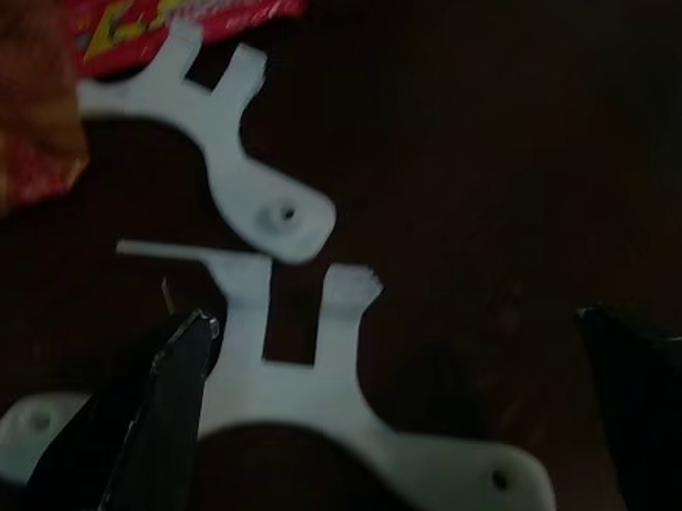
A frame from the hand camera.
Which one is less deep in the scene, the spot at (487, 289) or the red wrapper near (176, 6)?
spot at (487, 289)
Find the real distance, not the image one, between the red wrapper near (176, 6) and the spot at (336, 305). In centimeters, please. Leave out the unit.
11
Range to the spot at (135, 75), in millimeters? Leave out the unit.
186
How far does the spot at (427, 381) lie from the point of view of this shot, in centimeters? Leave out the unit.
15
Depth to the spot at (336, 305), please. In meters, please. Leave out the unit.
0.16
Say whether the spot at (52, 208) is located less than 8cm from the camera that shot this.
no
